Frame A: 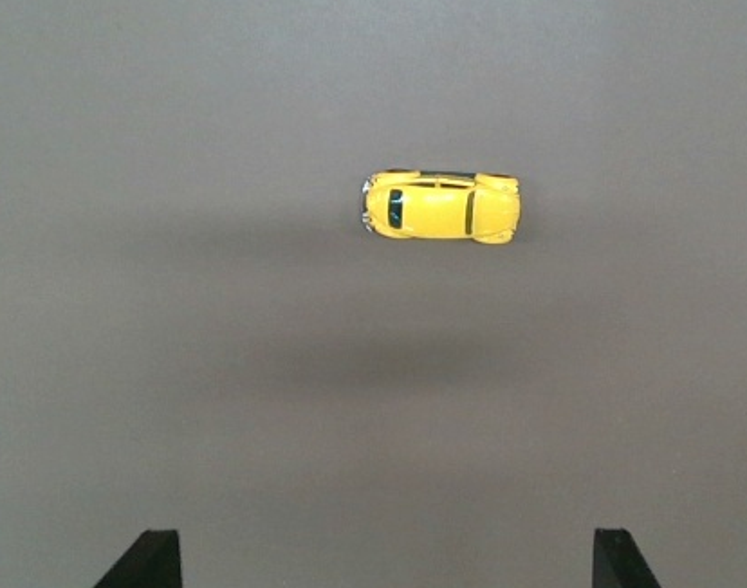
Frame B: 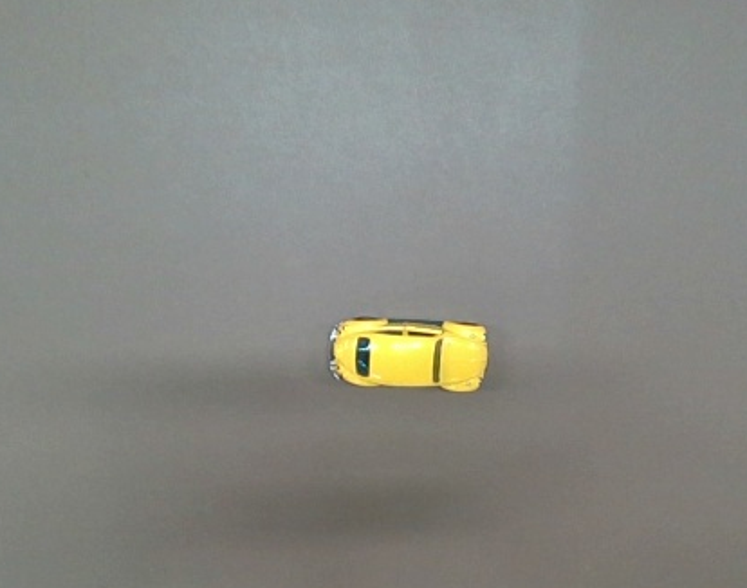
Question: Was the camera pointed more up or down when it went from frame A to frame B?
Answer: Up

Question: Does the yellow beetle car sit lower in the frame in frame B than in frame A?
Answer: Yes

